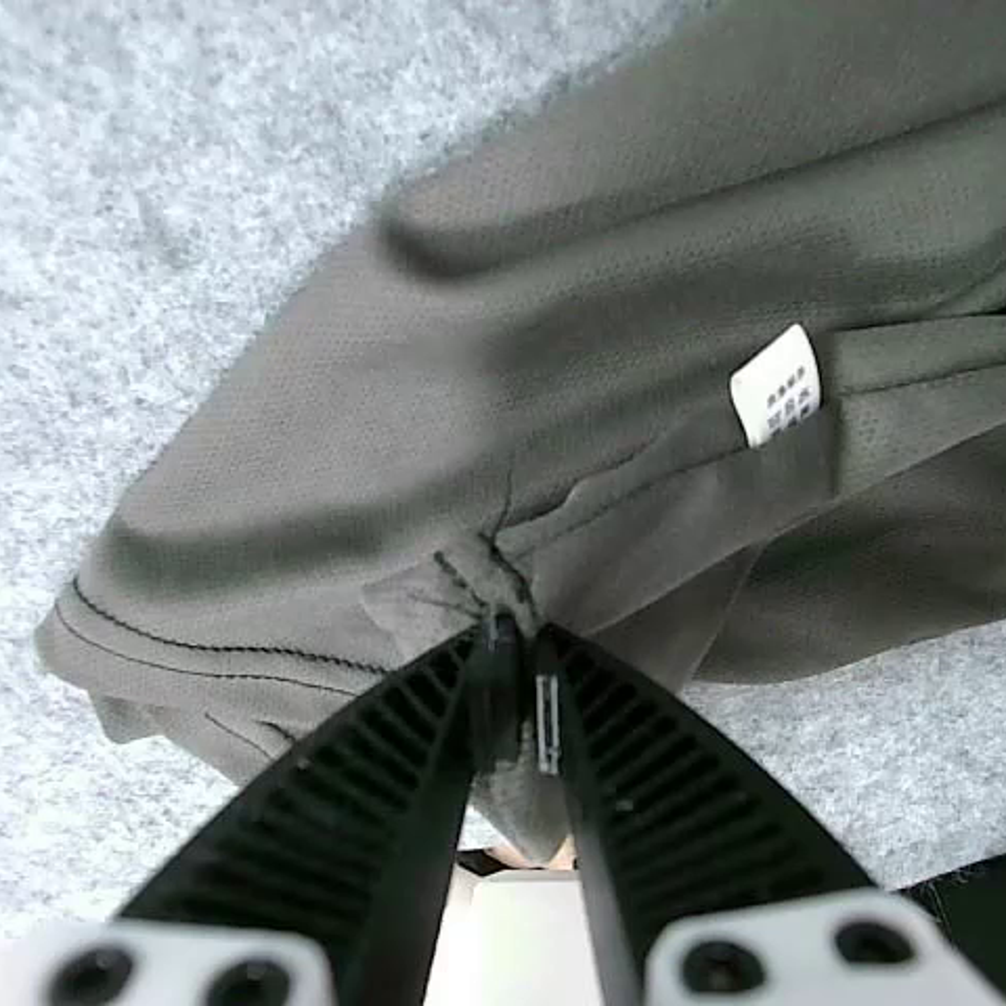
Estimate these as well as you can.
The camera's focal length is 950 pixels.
How wide does the hand have to open to take the white label in millimeters?
Answer: 16 mm
What depth would a depth sensor at the camera report for the olive shirt?
[a] 154 mm
[b] 85 mm
[c] 280 mm
[d] 506 mm
Answer: [a] 154 mm
Checking: how far is the white label from my camera right now?
[a] 342 mm
[b] 167 mm
[c] 40 mm
[d] 82 mm
Answer: [b] 167 mm
what is distance between the white label at x=776, y=386 and the olive shirt at x=751, y=189
[a] 34 mm
[b] 18 mm
[c] 10 mm
[d] 5 mm
Answer: [a] 34 mm
